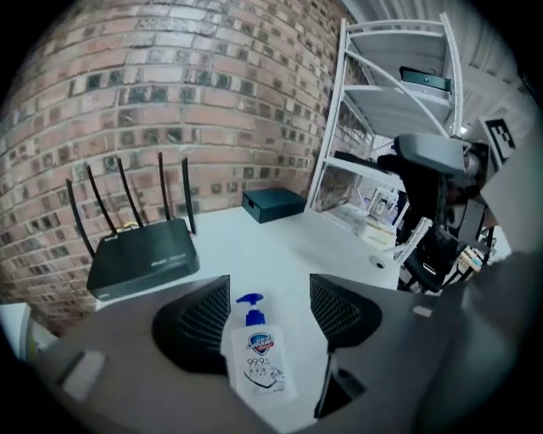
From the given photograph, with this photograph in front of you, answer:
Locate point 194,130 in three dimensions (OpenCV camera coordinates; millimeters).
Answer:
(-225, -244, 304)

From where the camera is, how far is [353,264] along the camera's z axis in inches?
12.73

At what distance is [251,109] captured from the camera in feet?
1.207

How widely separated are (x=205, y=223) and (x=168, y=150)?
251mm

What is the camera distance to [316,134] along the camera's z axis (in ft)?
1.986

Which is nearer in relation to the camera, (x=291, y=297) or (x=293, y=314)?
(x=293, y=314)

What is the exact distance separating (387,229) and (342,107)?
0.795m

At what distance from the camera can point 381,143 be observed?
3.992 ft

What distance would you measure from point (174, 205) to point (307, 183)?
0.688m

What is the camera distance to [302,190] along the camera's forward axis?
2.492ft

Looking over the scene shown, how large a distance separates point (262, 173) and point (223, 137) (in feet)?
0.701

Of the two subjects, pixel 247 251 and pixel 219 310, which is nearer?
pixel 219 310

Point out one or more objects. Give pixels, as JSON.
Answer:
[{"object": "bottle", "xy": [261, 364]}]

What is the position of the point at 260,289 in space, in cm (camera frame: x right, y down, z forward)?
(-2.2, 15.3, 23.7)

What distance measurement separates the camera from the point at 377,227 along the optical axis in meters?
0.576

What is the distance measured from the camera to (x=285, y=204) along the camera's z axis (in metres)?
0.477

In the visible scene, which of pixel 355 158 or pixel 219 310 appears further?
pixel 355 158

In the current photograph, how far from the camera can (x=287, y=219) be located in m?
0.506
